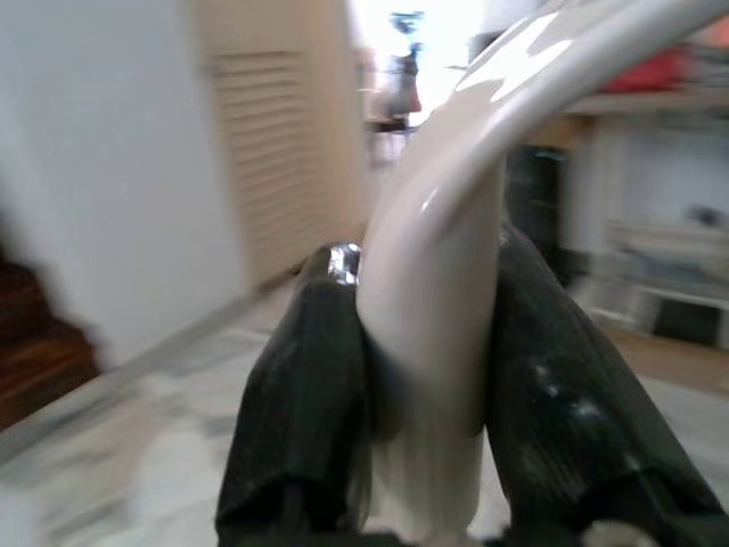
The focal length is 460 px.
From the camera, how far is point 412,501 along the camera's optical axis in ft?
0.27

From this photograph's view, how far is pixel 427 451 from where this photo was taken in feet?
0.24

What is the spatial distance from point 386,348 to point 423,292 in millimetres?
11

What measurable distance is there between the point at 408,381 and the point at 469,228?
2.4 centimetres

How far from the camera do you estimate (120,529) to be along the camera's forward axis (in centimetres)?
87.2

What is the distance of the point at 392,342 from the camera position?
6.3cm

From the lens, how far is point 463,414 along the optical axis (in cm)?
7.0

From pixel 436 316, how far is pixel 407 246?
0.01 meters

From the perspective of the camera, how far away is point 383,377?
0.07m

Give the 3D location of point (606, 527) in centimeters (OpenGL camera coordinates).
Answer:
(3.6, -3.9, -6.8)

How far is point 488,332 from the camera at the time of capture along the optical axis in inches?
2.53

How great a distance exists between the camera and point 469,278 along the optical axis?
0.193 ft

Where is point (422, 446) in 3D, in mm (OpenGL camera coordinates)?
(9, -29, -73)

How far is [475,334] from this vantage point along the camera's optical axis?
0.205 feet

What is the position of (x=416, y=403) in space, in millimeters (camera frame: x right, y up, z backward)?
(8, -20, -68)
